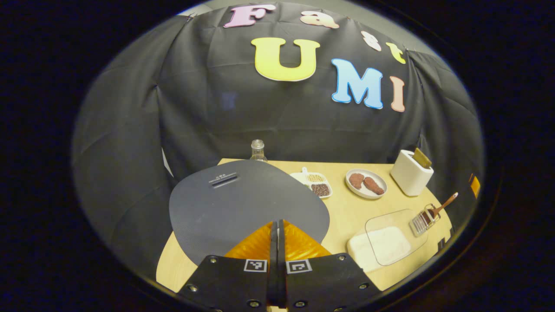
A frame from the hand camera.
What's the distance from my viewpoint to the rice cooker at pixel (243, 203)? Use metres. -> ~0.202 m
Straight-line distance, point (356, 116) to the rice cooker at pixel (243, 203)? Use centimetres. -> ~80.2 cm
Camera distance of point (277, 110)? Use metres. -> ~0.646 m
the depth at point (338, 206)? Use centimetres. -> ~41.5 cm
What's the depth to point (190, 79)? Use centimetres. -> ~48.2 cm
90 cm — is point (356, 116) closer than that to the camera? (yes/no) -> yes
